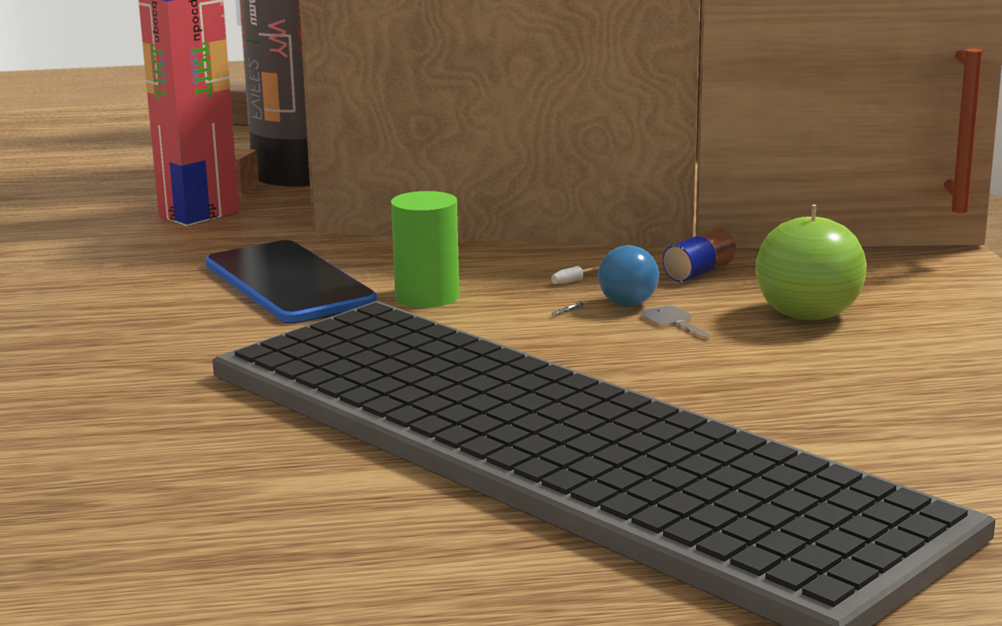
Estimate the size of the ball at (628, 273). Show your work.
True span ≈ 3.9 cm
Edges: (628, 246), (628, 306)
Span in pixels = 306 - 246 = 60 px
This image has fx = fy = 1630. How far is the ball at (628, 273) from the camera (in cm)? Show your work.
Depth = focal length * true span / span in pixels = 1630 * 3.9 / 60 = 106.0 cm
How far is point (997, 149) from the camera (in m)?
4.115
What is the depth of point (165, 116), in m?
1.222
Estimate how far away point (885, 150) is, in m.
1.139
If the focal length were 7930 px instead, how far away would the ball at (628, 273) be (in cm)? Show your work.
Depth = focal length * true span / span in pixels = 7930 * 3.9 / 60 = 515.5 cm
